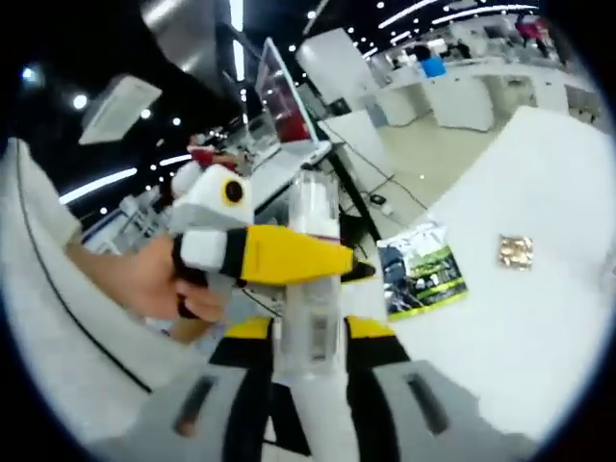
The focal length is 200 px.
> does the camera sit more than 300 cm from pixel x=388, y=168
Nope
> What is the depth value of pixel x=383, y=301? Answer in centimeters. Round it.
Around 26 cm.
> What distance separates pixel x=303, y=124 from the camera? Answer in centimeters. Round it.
33 cm.
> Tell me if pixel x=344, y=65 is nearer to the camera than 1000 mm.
Nope
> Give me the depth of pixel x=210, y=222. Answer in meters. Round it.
I'd estimate 0.16 m.
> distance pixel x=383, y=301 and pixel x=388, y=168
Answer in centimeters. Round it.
186 cm or so.
